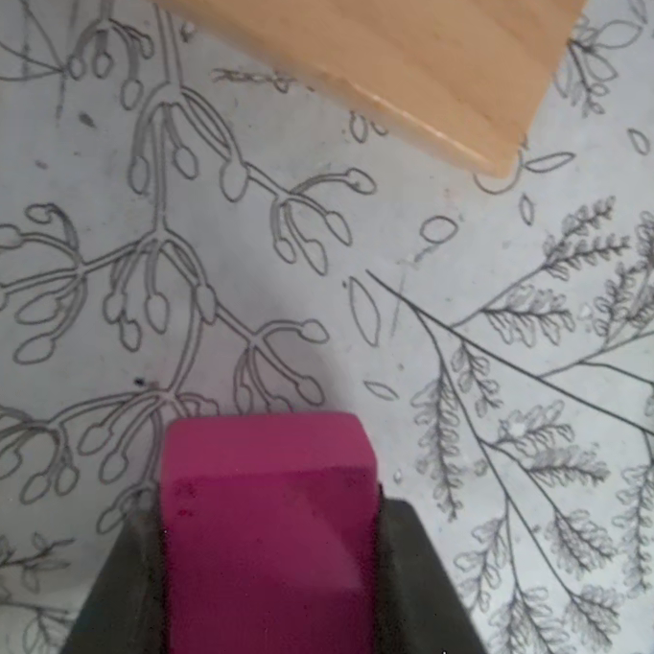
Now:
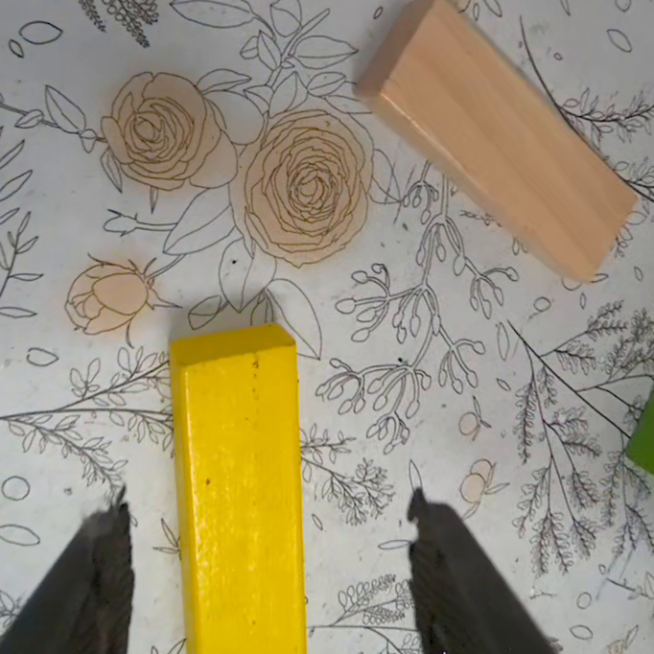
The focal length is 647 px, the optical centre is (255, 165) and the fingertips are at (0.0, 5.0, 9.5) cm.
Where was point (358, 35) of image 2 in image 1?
out of view
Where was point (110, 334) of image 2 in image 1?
out of view
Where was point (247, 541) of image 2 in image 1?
out of view
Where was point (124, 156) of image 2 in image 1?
out of view
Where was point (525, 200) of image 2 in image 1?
[308, 16]
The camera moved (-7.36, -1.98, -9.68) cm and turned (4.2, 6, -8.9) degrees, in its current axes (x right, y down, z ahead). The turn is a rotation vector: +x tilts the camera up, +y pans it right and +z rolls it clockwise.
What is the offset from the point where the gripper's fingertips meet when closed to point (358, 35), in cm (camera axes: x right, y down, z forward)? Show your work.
Match in image 1: out of view, so can't triangulate
Depth by eye ≈ 17.0 cm
Right of the camera ≈ 2.7 cm
Down from the camera ≈ -3.2 cm
Offset = (right, down, depth) - fingertips = (2.7, -3.2, 17.0) - (0.0, 5.0, 9.5) = (2.7, -8.2, 7.5) cm
Would the fingertips close on that exact spot? no
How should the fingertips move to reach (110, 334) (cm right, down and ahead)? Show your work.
Match in image 1: out of view, so can't triangulate
Depth by eye ≈ 15.8 cm
Right of the camera ≈ -3.5 cm
Down from the camera ≈ 3.9 cm
Offset = (right, down, depth) - fingertips = (-3.5, 3.9, 15.8) - (0.0, 5.0, 9.5) = (-3.5, -1.1, 6.3) cm
Would the fingertips close on that exact spot? no
